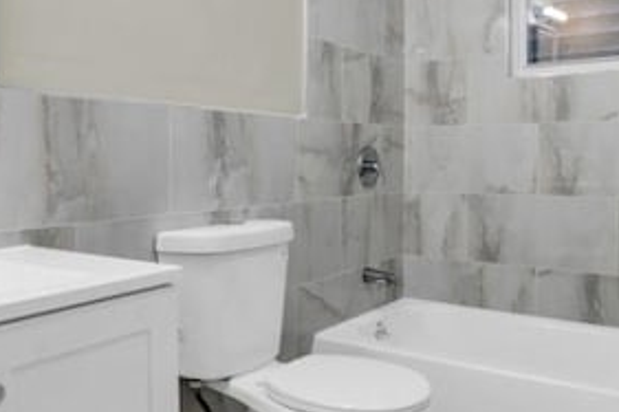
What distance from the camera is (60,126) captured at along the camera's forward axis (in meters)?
1.58

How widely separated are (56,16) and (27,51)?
0.12m

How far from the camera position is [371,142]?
2831 millimetres

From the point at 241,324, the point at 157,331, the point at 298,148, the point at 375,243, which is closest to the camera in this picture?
the point at 157,331

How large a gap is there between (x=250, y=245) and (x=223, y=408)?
2.12 feet

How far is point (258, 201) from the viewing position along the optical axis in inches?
86.4

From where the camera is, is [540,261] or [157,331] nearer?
[157,331]

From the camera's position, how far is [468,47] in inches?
116

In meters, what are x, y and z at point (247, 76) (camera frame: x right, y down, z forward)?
(-0.21, -0.45, 2.19)

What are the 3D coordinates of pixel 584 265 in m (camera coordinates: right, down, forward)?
(1.15, 0.24, 2.71)

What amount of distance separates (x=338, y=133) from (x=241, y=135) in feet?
1.99

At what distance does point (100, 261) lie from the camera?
1.32 m

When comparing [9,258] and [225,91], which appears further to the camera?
[225,91]

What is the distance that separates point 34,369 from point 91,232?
2.30 feet

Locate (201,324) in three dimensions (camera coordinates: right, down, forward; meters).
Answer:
(-0.30, 0.33, 1.82)

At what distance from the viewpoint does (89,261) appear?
133 centimetres

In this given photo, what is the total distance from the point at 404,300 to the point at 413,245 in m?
0.27

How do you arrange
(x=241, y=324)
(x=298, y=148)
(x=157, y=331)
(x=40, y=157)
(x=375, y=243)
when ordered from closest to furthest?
(x=157, y=331), (x=40, y=157), (x=241, y=324), (x=298, y=148), (x=375, y=243)

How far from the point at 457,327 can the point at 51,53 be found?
2058 mm

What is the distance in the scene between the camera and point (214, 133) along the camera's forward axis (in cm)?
202

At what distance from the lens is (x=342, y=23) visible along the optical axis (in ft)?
8.63

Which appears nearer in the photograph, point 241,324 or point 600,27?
point 241,324

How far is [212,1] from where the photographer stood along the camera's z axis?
204cm
